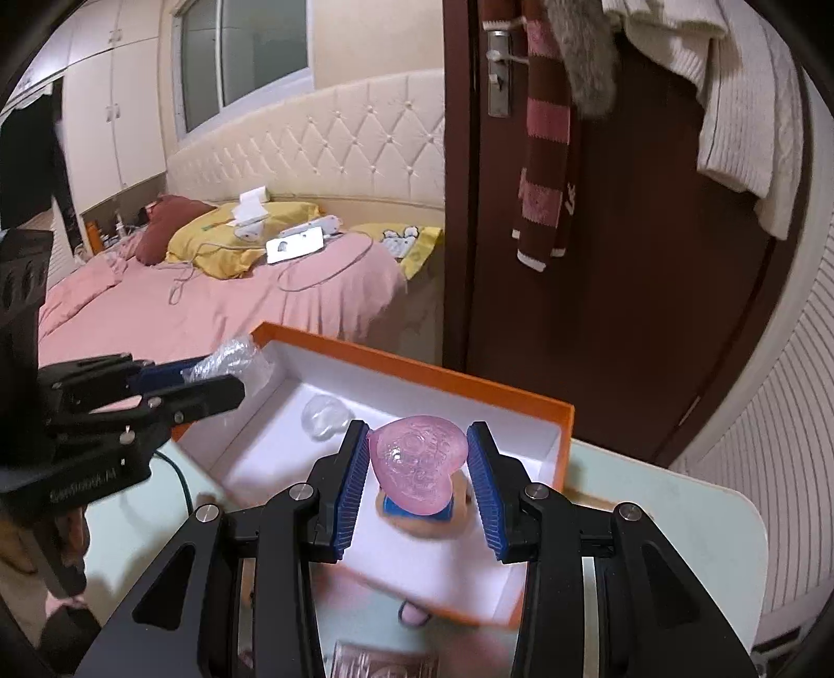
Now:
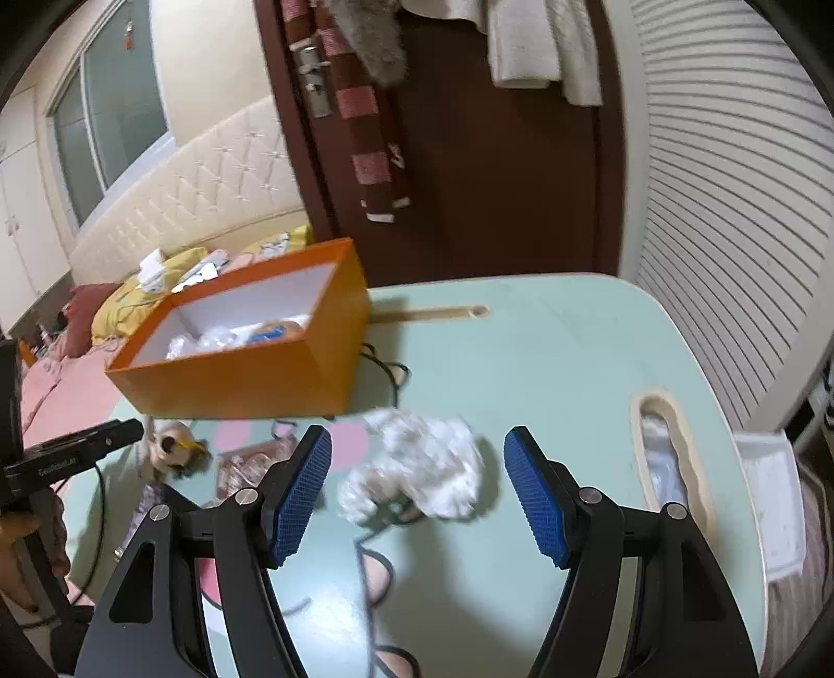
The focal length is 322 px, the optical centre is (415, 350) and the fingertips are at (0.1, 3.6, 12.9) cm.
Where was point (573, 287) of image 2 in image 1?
[718, 505]
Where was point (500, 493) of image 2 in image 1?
out of view
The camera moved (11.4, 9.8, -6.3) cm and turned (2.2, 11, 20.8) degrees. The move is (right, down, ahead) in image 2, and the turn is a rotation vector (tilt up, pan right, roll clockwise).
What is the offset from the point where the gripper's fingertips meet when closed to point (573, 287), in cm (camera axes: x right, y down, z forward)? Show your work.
In image 1: (718, 505)
Lens distortion: too large to triangulate
Depth ≈ 24.9 cm
Right of the camera ≈ 13.6 cm
Down from the camera ≈ -5.5 cm
From the fingertips = (right, down, depth) - fingertips = (13.6, -5.5, 24.9) - (0.1, 3.6, 12.9) = (13.5, -9.1, 12.0) cm
Is that point where the fingertips would close? no
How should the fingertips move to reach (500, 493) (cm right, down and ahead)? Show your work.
In image 1: out of view, so can't triangulate
Depth ≈ 14.3 cm
Right of the camera ≈ 4.2 cm
Down from the camera ≈ 7.0 cm
From the fingertips = (right, down, depth) - fingertips = (4.2, 7.0, 14.3) - (0.1, 3.6, 12.9) = (4.1, 3.4, 1.4) cm
Is that point where the fingertips would close? no
